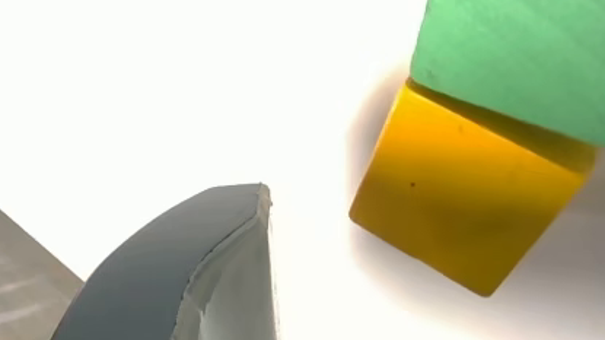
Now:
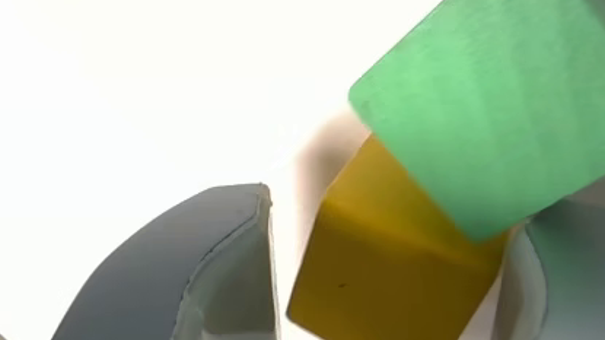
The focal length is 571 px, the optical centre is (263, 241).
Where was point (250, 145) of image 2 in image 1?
[295, 78]
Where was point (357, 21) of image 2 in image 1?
out of view
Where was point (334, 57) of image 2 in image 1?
out of view
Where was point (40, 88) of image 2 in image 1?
[102, 51]
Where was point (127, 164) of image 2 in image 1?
[186, 114]
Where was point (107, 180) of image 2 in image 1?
[170, 132]
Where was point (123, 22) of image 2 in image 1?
out of view
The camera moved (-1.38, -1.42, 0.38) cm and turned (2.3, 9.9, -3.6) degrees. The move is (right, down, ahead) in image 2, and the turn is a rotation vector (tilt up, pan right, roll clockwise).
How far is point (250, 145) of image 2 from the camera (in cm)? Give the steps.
Same point in image 1: (295, 78)
Lens distortion: small
Without the rotation = (295, 78) rotated by (-2.3, -9.9, 3.6) degrees = (206, 101)
Disparity in x = 206 − 250 = -44 px
Pixels from centre = 206 − 263 = -57 px
Depth = (focal length × move right − pixels from centre × move ahead) / disparity = (571 × (-1.38) − (-57) × 0.38) / (-44) = (-787.98 − (-21.66)) / (-44) = -766.32 / (-44) = 17.4 cm
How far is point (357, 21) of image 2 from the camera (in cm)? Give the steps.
Same point in image 1: out of view, so can't triangulate
Depth ≈ 13.8 cm
